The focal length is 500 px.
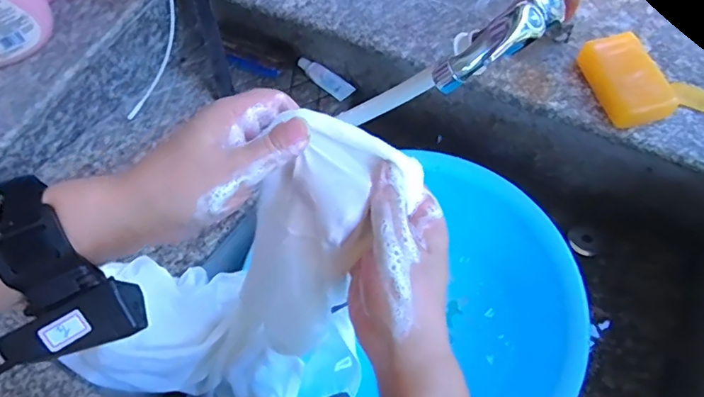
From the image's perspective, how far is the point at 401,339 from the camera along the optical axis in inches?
11.01

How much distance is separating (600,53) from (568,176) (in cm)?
19.3

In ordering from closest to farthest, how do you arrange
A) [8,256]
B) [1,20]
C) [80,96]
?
1. [8,256]
2. [1,20]
3. [80,96]

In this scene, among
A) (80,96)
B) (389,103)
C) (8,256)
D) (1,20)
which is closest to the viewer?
(8,256)

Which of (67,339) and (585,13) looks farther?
(585,13)

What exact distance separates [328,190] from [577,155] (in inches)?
18.08

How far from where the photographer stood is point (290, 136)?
288 mm

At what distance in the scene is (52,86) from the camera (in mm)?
584

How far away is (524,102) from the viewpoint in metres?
0.542

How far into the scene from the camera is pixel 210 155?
0.272 meters

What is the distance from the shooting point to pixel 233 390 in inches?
20.30

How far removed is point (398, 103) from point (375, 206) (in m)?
0.234

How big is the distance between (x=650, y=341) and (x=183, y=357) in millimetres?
545

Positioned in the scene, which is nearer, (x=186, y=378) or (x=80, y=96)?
(x=186, y=378)

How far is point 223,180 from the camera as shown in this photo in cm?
26.9

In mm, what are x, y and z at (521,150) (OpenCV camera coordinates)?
(231, -65, 684)

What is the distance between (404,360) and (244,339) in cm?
26.0

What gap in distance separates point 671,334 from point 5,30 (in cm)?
85.3

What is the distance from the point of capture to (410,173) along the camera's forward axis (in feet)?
0.990

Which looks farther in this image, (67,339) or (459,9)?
(459,9)

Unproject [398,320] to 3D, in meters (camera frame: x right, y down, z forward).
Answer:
(0.026, 0.067, 0.277)

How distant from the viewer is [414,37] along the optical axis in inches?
23.14

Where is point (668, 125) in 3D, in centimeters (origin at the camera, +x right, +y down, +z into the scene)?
(32.4, -7.4, 51.4)
